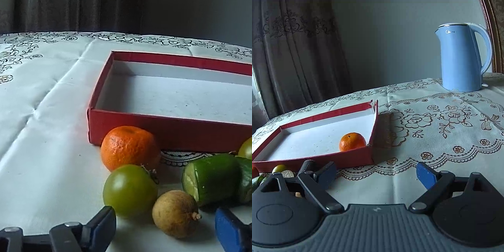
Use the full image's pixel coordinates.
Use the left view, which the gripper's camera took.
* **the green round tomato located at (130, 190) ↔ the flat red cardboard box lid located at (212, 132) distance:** 0.100 metres
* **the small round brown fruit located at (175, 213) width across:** 0.023 metres
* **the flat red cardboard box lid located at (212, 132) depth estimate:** 0.233 metres
